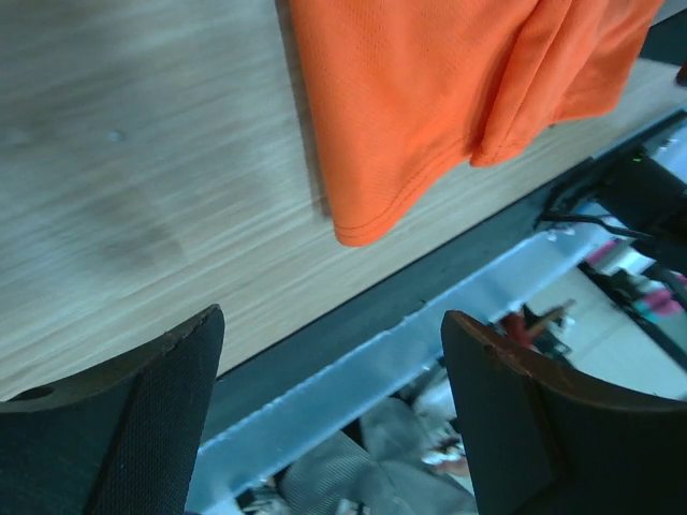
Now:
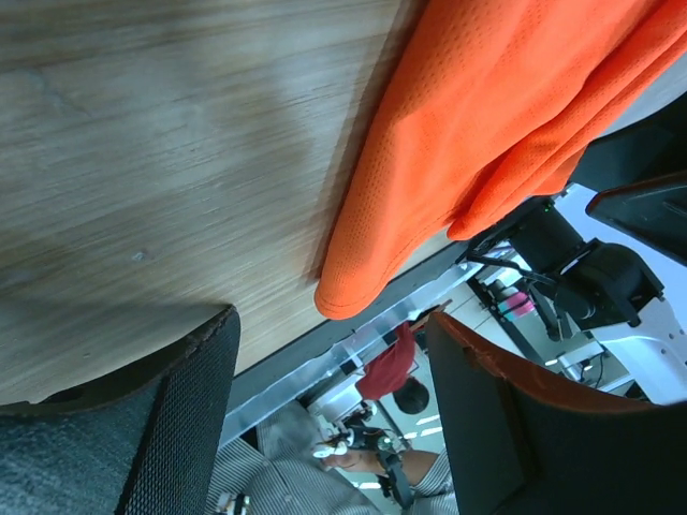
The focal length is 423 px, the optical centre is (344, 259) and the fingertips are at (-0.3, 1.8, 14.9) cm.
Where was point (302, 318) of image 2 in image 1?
[343, 267]
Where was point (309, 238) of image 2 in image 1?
[297, 150]
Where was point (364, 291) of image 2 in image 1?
[373, 213]
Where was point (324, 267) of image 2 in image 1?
[329, 190]
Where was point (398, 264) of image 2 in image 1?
[416, 191]
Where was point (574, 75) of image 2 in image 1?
out of view
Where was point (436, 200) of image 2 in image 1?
[435, 116]
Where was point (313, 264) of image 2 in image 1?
[320, 190]
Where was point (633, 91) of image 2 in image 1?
out of view
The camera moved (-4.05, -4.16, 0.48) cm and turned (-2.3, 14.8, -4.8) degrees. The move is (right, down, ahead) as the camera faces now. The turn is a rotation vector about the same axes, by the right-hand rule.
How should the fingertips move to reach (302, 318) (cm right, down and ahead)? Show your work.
In image 1: (343, 267)
Lens distortion: small
With the camera's turn undone = (343, 267) rotated by (2.3, -14.8, 4.8) degrees = (231, 245)
Disparity in y = 245 − 318 = -73 px
Pixels from centre = 245 − 259 = -14 px
Depth = (focal length × move down − pixels from centre × move ahead) ÷ disparity = (423 × (-4.16) − (-14) × 0.48) ÷ (-73) = (-1759.68 − (-6.72)) ÷ (-73) = -1752.96 ÷ (-73) = 24.0 cm
Right of the camera = (x − centre x) × depth ÷ focal length = (302 − 344) × 24.0 ÷ 423 = -2.4 cm
Down from the camera = (y − centre y) × depth ÷ focal length = (318 − 259) × 24.0 ÷ 423 = 3.3 cm
From the fingertips = (right, down, depth) − fingertips = (-2.4, 3.3, 24.0) − (-0.3, 1.8, 14.9) = (-2.1, 1.5, 9.1) cm
Would closing now pinch that exact spot? no
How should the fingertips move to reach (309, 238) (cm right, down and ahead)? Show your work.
In image 1: (297, 150)
Lens distortion: small
With the camera's turn undone = (297, 150) rotated by (2.3, -14.8, 4.8) degrees = (190, 115)
Disparity in y = 115 − 238 = -123 px
Pixels from centre = 115 − 259 = -144 px
Depth = (focal length × move down − pixels from centre × move ahead) ÷ disparity = (423 × (-4.16) − (-144) × 0.48) ÷ (-123) = (-1759.68 − (-69.12)) ÷ (-123) = -1690.56 ÷ (-123) = 13.7 cm
Right of the camera = (x − centre x) × depth ÷ focal length = (309 − 344) × 13.7 ÷ 423 = -1.1 cm
Down from the camera = (y − centre y) × depth ÷ focal length = (238 − 259) × 13.7 ÷ 423 = -0.7 cm
From the fingertips = (right, down, depth) − fingertips = (-1.1, -0.7, 13.7) − (-0.3, 1.8, 14.9) = (-0.8, -2.5, -1.2) cm
Would closing now pinch that exact spot? no
